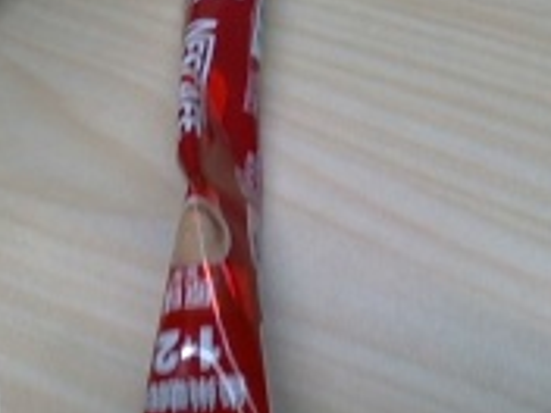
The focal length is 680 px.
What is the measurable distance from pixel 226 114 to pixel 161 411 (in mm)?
69

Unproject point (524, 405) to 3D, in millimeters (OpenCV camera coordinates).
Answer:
(48, 39, 131)

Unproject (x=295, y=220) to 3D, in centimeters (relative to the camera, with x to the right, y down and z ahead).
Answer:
(0.4, 0.3, 15.4)

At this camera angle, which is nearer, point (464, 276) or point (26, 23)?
point (464, 276)

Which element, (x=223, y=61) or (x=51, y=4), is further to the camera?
(x=51, y=4)

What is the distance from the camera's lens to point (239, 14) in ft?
0.56

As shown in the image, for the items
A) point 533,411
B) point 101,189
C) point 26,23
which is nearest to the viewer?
point 533,411

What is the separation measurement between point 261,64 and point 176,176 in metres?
0.04

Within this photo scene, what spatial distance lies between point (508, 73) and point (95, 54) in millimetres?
107

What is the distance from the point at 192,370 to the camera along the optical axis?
113 millimetres

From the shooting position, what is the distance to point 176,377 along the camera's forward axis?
114mm

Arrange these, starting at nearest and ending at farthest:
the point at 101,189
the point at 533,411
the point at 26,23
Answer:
the point at 533,411
the point at 101,189
the point at 26,23

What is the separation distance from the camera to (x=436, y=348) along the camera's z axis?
0.451 feet

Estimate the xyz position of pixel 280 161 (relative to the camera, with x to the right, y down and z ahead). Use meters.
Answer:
(0.001, -0.010, 0.163)

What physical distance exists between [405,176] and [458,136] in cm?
1.8

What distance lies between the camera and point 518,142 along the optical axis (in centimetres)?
16.6

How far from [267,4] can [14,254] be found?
97 millimetres

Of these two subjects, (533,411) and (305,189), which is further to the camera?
(305,189)

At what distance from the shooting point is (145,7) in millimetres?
191

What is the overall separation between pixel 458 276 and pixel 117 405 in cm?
7.6

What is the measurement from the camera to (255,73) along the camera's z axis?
16.4 cm

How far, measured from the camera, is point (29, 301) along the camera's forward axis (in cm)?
14.2

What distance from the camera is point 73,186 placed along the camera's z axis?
0.16m
